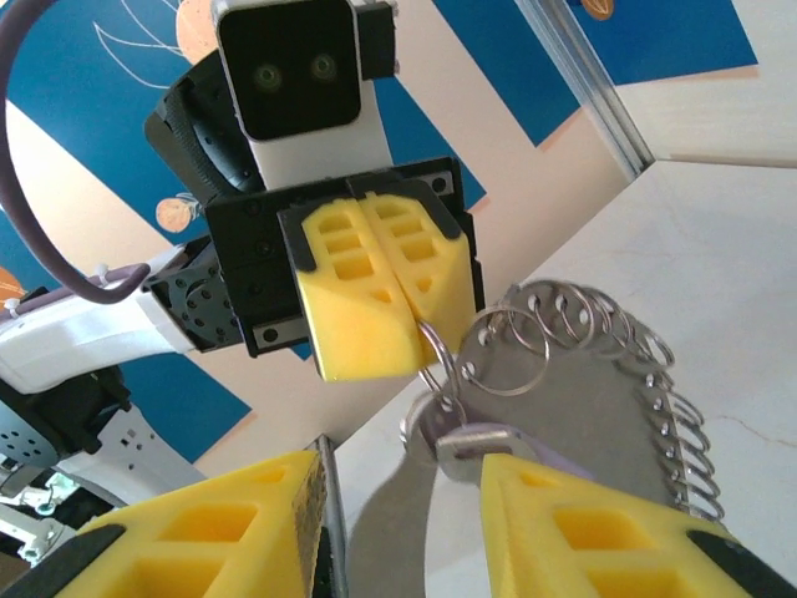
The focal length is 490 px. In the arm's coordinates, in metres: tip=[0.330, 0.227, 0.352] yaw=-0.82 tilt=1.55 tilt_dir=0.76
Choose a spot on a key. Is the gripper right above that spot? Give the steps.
Key: at (480, 439)
Where the gripper would land: below the image
Error right in the image ≈ 0.007 m
Error up in the image ≈ 0.024 m
Image right, in the arm's axes = (cos(yaw), sin(yaw)) = (cos(-0.82), sin(-0.82)) = (0.682, -0.731)
Image up, in the arm's axes = (-sin(yaw), cos(yaw)) = (0.731, 0.682)
Move = error right × image right + error up × image up = 0.007 × (0.682, -0.731) + 0.024 × (0.731, 0.682) = (0.022, 0.011) m
Target = tip + move = (0.330, 0.227) + (0.022, 0.011) = (0.352, 0.238) m
Length of the move = √(0.022² + 0.011²) = 0.025 m
Lined up (within 0.02 m)? 0.025 ≥ 0.02, so no
